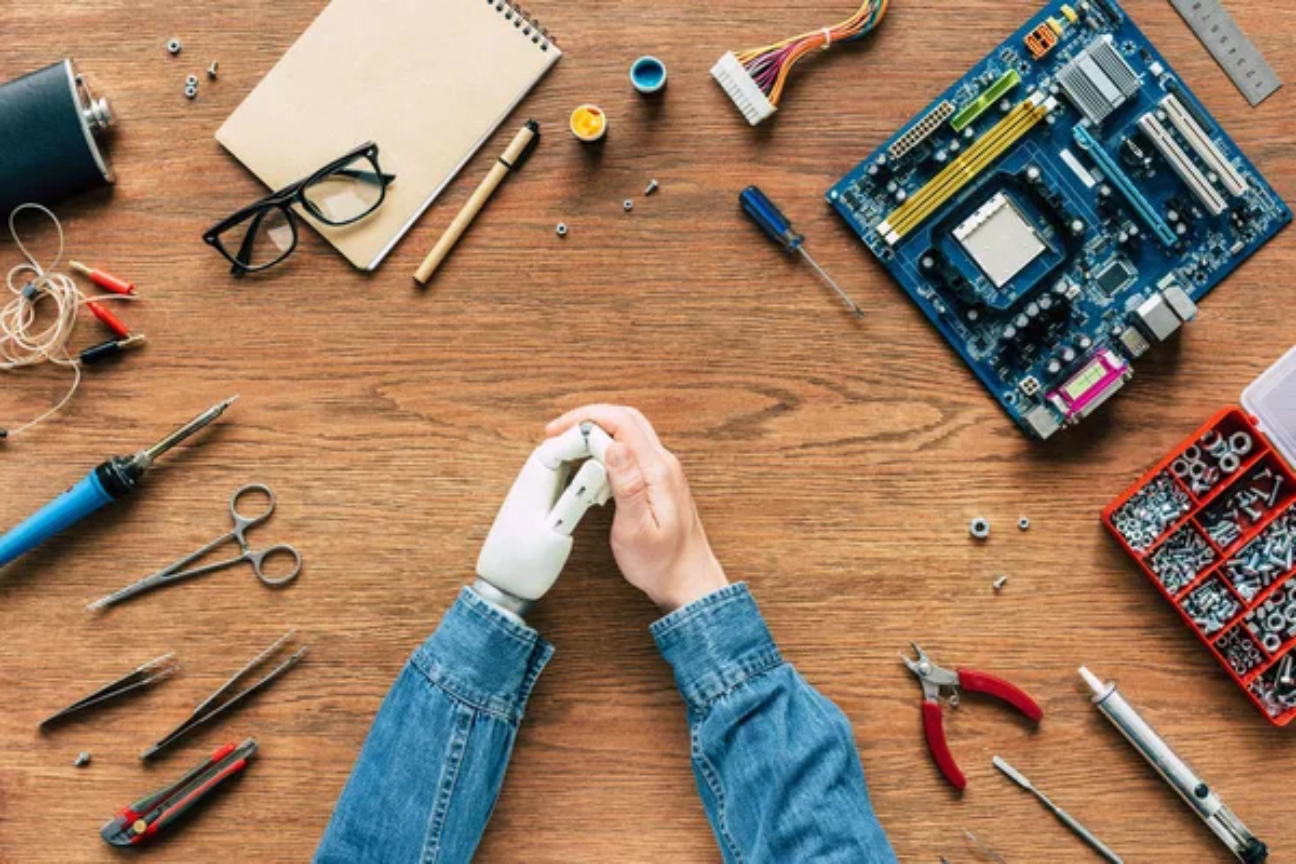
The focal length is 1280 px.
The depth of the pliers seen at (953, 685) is 93.6 centimetres.
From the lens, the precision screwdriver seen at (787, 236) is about 92.8 centimetres away.
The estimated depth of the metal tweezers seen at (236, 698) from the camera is 91.7 centimetres.
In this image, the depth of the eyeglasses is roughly 93.3 centimetres.
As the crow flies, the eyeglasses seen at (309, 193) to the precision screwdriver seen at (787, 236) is 35.0 centimetres.
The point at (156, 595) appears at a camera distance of 93.1 centimetres.
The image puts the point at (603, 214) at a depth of 94.0 centimetres.
